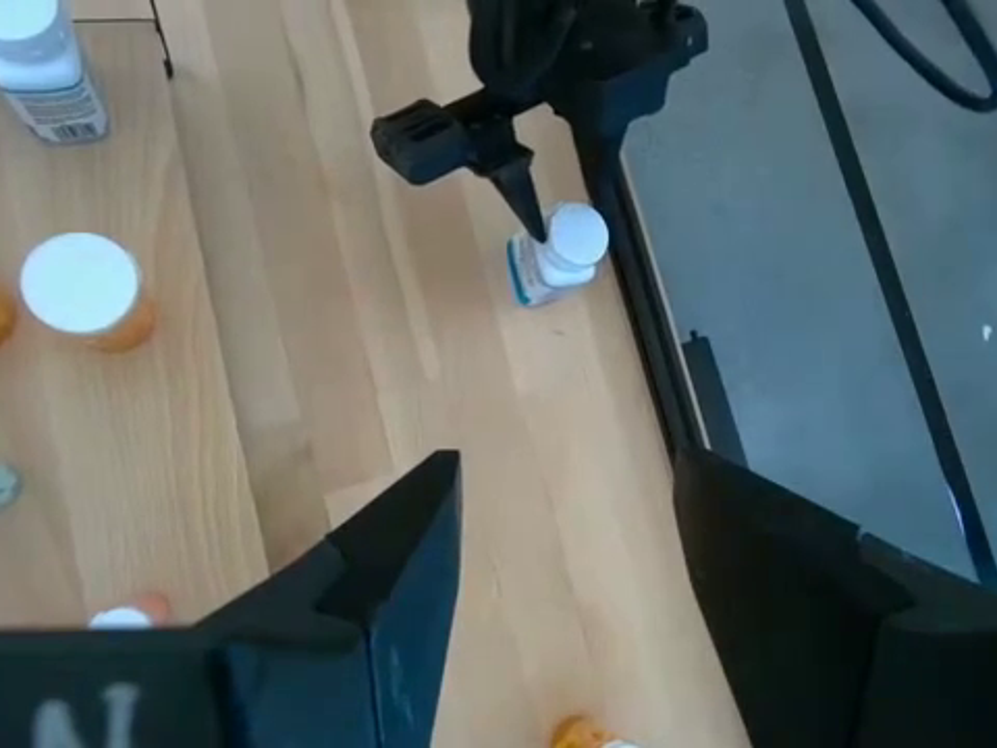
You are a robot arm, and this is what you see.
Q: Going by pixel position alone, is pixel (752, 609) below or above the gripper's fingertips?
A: below
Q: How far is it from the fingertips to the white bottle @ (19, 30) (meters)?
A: 0.32 m
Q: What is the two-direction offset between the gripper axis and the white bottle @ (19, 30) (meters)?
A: 0.22 m to the left, then 0.09 m up
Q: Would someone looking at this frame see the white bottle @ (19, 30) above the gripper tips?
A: yes
